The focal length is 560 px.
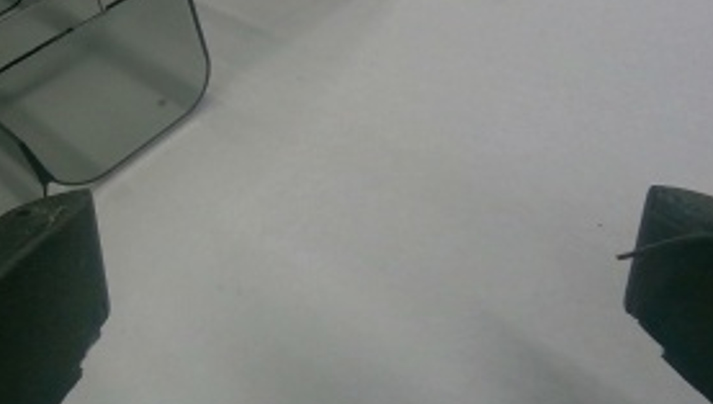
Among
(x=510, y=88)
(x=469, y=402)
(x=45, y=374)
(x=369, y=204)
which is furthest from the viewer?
(x=510, y=88)

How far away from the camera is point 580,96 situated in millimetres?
171

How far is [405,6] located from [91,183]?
0.413 feet

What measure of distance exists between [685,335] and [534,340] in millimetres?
44

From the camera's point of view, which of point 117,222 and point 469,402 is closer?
point 469,402

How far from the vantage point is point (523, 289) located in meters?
0.130

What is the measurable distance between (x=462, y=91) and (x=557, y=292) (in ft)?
0.239

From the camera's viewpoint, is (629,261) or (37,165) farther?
(37,165)

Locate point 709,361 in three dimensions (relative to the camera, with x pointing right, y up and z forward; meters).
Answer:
(0.048, -0.022, 0.078)

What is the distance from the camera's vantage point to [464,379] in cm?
11.7

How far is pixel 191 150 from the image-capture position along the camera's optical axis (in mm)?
166

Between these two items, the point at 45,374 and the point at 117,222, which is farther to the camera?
the point at 117,222

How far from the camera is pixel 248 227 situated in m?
0.146

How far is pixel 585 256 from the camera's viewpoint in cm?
13.5

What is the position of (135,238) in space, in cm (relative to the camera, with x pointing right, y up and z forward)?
(-5.9, -1.0, 14.6)

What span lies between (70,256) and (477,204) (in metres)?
0.101

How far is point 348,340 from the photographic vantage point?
0.408ft

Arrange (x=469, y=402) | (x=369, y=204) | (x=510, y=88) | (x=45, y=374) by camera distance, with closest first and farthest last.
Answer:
(x=45, y=374)
(x=469, y=402)
(x=369, y=204)
(x=510, y=88)

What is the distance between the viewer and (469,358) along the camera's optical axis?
0.394ft

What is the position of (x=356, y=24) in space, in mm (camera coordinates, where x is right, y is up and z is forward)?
(0, 64, 203)

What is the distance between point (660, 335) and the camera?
3.34 inches

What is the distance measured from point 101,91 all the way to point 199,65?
0.113 ft
